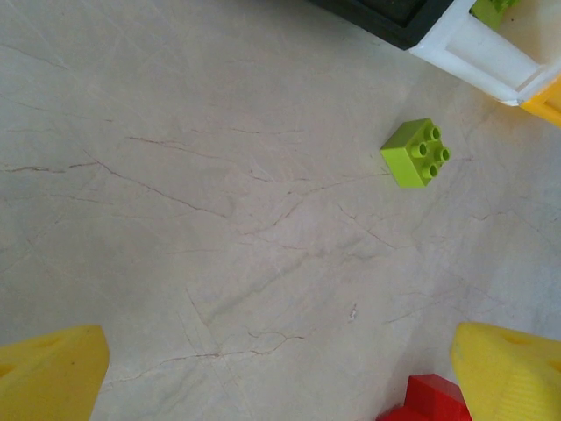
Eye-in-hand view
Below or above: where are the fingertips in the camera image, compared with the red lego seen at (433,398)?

above

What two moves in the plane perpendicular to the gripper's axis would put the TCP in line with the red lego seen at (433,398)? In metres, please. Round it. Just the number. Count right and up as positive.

0.10, -0.14

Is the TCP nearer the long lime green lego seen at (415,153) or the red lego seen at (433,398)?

long lime green lego

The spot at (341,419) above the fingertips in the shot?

no

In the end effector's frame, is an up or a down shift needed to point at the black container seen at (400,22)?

up

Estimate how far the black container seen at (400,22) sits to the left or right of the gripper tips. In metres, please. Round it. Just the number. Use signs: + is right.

0.06

